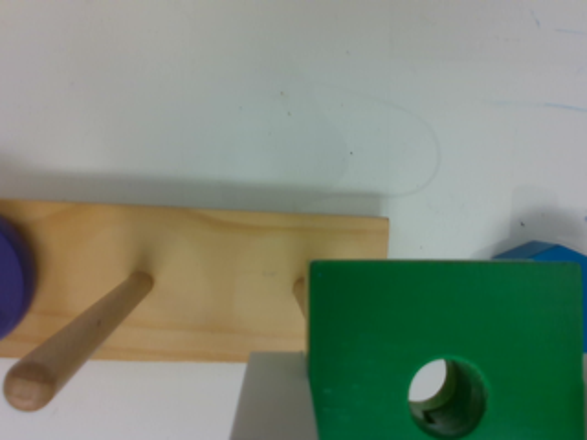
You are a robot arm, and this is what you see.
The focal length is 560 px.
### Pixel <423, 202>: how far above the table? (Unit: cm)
Measured up from the table, pixel <423, 202> is at 0.0 centimetres.

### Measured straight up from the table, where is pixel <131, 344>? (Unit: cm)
Relative to the table, the height of pixel <131, 344> is 1.8 centimetres.

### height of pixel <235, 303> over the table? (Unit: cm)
Relative to the table, the height of pixel <235, 303> is 1.9 centimetres.

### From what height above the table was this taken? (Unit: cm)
The camera is 33.5 centimetres above the table.

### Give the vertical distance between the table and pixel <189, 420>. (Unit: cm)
Pixel <189, 420> is 0.0 centimetres above the table.

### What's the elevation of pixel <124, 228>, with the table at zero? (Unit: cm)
Pixel <124, 228> is 1.9 centimetres above the table.

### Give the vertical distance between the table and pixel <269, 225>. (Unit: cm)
Measured up from the table, pixel <269, 225> is at 2.0 centimetres.

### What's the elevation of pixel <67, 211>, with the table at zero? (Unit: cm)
Measured up from the table, pixel <67, 211> is at 1.9 centimetres.

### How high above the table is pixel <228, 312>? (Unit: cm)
Pixel <228, 312> is 1.8 centimetres above the table.

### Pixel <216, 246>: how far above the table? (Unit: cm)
Relative to the table, the height of pixel <216, 246> is 1.9 centimetres.

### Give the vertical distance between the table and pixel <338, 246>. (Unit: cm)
Measured up from the table, pixel <338, 246> is at 1.9 centimetres.

